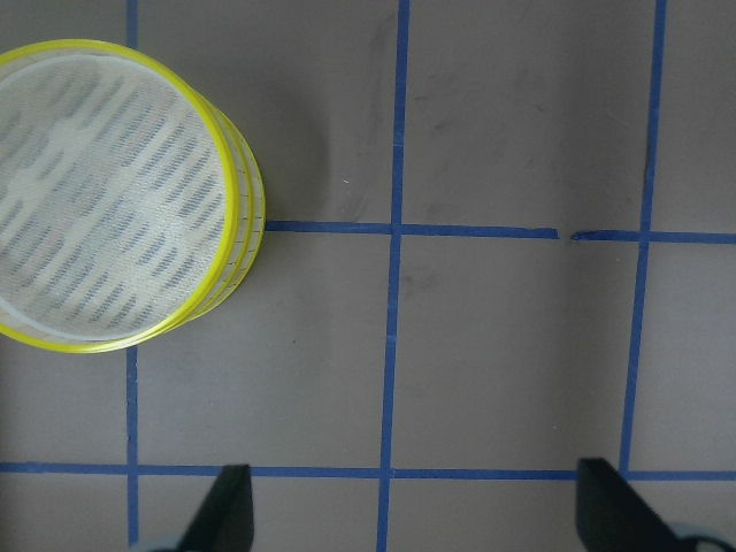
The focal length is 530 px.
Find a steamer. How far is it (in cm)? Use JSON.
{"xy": [244, 217], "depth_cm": 40.2}
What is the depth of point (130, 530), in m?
0.519
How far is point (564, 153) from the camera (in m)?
0.492
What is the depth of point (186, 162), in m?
0.397
